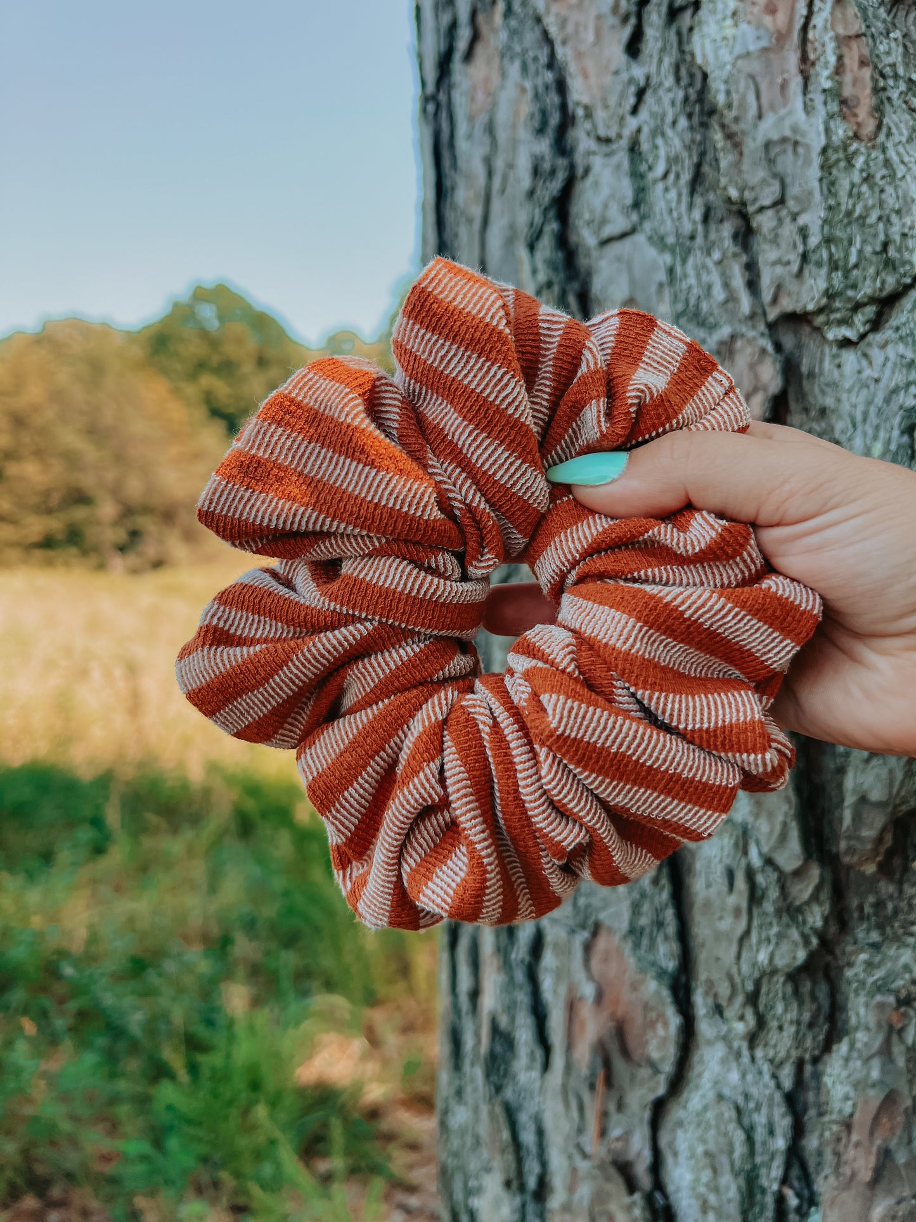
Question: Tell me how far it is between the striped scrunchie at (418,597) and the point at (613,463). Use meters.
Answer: Roughly 0.05 m

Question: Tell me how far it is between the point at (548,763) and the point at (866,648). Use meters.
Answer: Roughly 0.11 m

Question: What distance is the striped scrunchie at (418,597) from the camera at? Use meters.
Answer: Roughly 0.22 m

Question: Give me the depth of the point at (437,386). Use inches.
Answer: Roughly 9 in

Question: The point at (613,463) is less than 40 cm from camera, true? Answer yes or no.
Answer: Yes

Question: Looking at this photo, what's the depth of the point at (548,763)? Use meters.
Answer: Roughly 0.21 m

